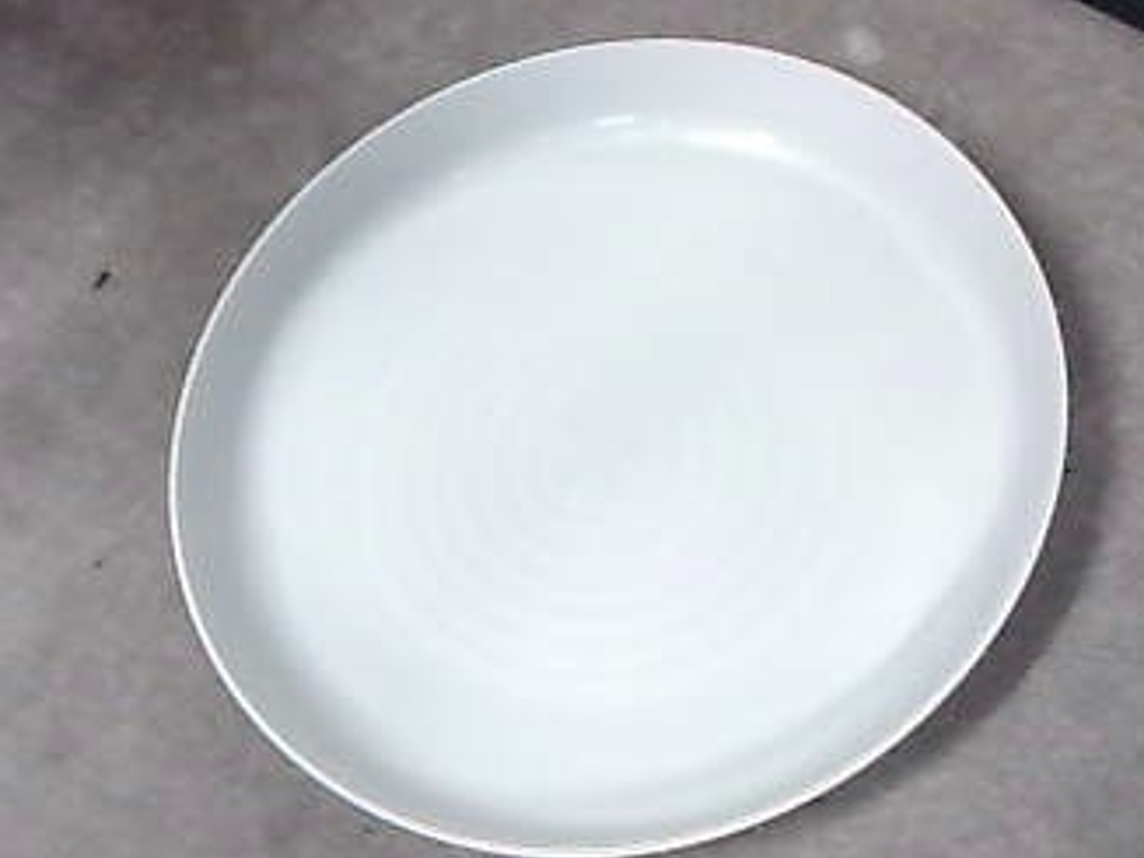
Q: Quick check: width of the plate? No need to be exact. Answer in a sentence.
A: It measures about 19 cm.
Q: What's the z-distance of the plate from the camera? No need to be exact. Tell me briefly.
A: Somewhere near 34 cm.
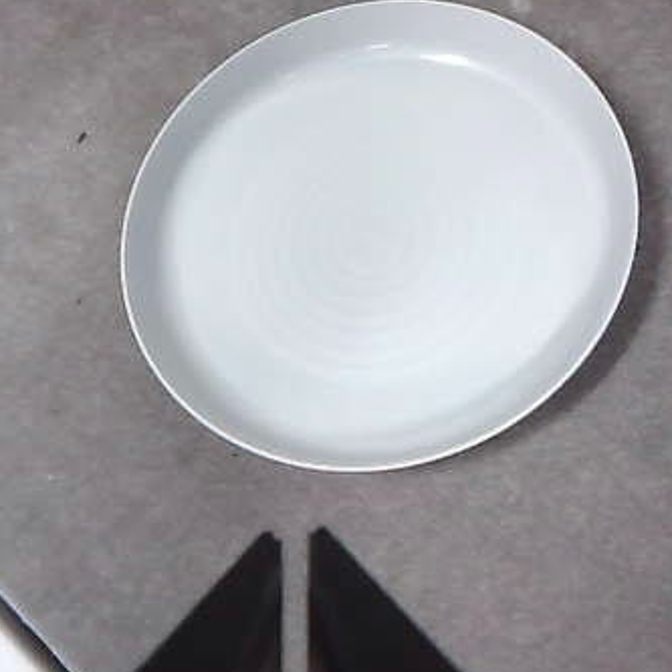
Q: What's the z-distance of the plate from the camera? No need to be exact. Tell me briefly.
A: Somewhere near 34 cm.
